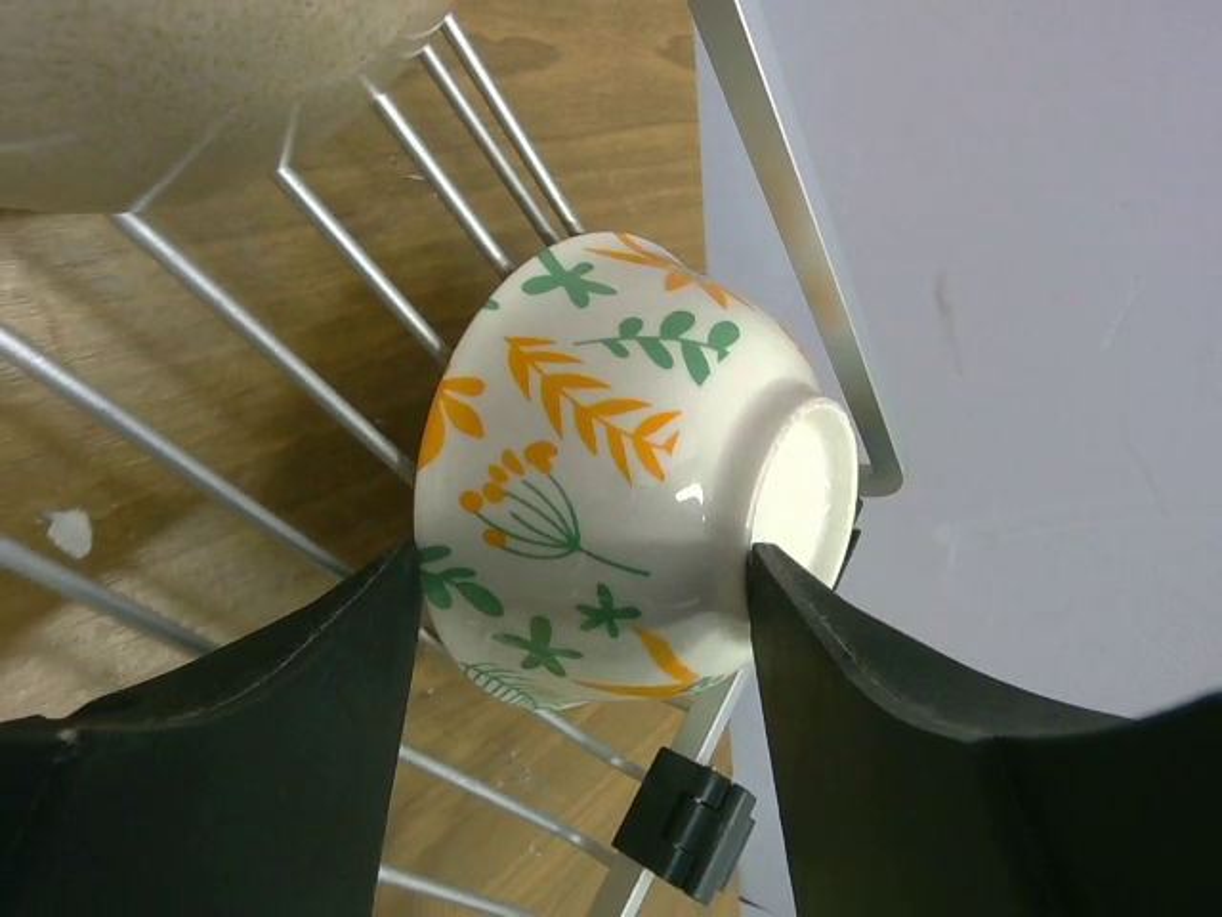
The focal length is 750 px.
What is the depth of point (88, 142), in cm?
7.8
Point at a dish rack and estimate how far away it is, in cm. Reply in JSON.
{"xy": [728, 29], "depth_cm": 13.0}
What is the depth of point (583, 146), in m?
0.234
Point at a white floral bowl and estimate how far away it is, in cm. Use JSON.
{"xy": [631, 428], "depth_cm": 13.6}
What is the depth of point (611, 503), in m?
0.136
